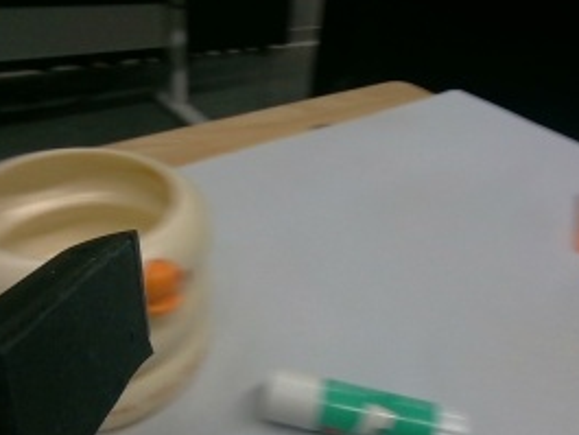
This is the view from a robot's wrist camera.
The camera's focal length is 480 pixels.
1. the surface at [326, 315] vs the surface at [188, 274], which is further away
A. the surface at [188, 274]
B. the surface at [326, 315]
B
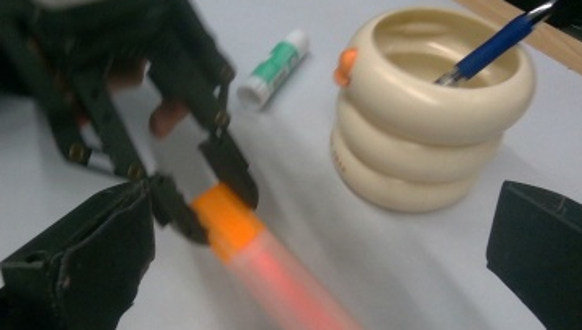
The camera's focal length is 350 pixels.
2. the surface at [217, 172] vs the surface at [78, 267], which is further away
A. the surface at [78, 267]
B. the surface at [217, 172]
B
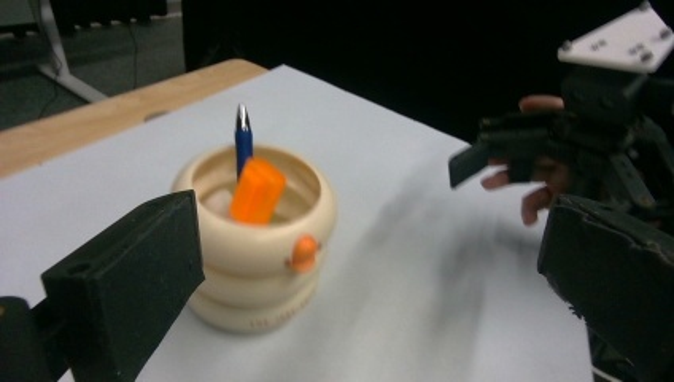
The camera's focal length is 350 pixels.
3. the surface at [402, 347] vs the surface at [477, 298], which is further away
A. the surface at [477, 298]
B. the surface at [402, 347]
A
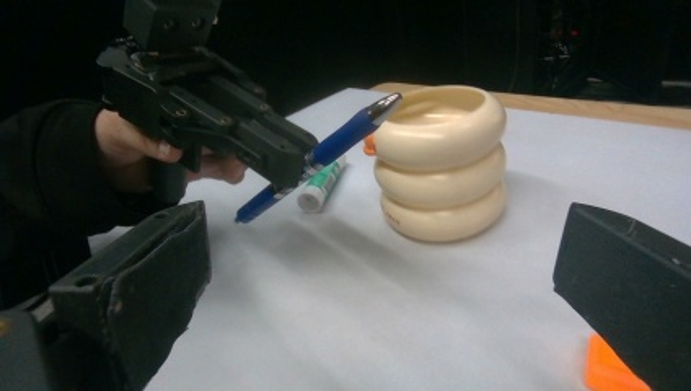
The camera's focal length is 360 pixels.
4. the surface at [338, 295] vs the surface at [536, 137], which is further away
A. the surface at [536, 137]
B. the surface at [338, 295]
A
